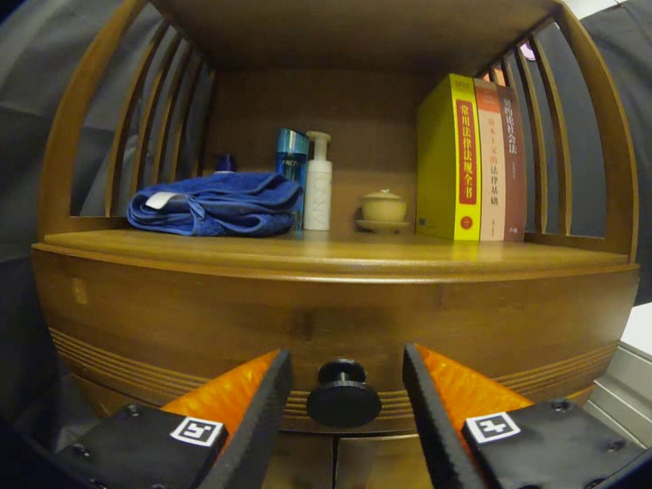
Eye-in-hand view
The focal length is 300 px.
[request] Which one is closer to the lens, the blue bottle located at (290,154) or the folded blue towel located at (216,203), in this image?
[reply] The folded blue towel, by the look of it.
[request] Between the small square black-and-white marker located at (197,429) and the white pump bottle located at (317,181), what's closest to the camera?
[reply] The small square black-and-white marker is closer to the camera.
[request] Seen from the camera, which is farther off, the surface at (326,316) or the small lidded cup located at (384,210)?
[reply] The small lidded cup located at (384,210), it's more distant.
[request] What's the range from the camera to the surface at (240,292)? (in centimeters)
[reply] Depth: 16.5 centimeters.
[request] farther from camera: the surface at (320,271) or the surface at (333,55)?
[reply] The farther one is the surface at (333,55).
